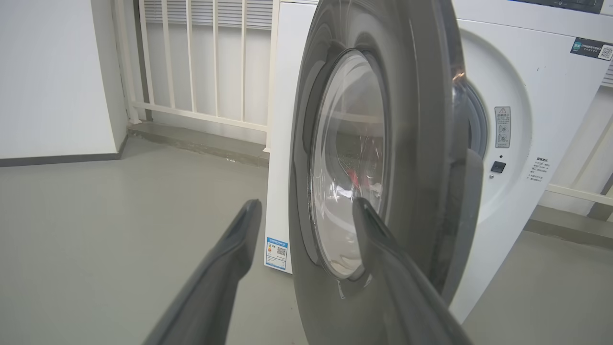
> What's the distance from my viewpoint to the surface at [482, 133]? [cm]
46
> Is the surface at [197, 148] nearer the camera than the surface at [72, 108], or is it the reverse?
surface at [72, 108]
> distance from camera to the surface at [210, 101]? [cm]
164
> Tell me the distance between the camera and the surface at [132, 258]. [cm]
76
